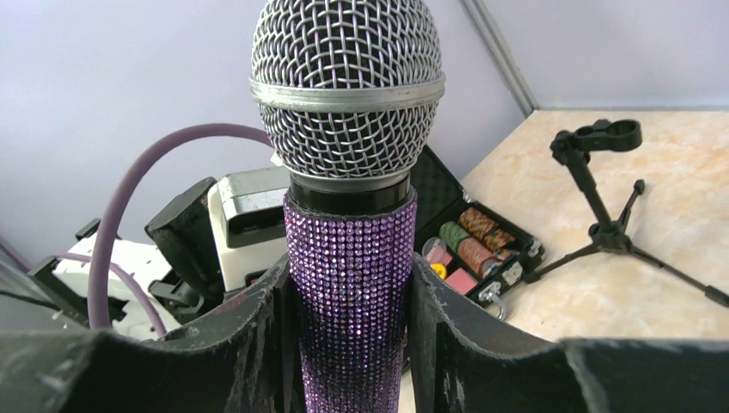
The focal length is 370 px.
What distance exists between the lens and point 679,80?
0.581 metres

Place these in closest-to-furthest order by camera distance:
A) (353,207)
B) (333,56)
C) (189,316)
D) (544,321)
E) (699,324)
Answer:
(333,56) < (353,207) < (189,316) < (699,324) < (544,321)

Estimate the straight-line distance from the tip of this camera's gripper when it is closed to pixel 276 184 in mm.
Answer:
62

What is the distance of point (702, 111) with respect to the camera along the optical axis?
0.549 meters

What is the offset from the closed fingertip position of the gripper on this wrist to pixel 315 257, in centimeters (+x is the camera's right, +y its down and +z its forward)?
(-0.9, -0.7, -4.9)

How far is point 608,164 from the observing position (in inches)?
23.37

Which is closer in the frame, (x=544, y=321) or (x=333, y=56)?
(x=333, y=56)

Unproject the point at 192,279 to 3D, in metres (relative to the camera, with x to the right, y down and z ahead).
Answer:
(-0.124, 0.051, 0.268)

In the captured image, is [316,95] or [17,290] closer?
[316,95]

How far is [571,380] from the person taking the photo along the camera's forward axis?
33 millimetres

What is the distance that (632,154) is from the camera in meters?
0.576

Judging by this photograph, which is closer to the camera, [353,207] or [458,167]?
[353,207]

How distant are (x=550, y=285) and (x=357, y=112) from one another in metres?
0.508

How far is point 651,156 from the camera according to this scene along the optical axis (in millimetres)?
550

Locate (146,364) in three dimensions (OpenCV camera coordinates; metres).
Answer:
(-0.019, 0.014, 0.032)

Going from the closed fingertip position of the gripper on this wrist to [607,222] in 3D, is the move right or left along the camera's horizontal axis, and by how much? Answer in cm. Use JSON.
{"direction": "right", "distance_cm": 29.5}

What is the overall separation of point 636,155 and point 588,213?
0.130 metres

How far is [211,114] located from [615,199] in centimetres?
69.8

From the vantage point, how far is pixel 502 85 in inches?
34.83

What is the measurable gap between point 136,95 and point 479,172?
0.695m

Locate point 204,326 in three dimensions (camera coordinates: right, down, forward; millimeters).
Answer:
(-31, 23, 72)

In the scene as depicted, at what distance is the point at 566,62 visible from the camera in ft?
2.396

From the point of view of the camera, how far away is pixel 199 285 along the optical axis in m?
0.271

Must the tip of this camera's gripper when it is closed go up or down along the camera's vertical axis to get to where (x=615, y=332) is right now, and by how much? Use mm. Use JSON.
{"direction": "down", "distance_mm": 116}

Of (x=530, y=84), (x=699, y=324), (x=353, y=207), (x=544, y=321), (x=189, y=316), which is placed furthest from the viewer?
(x=530, y=84)

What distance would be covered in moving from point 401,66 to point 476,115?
0.867 m
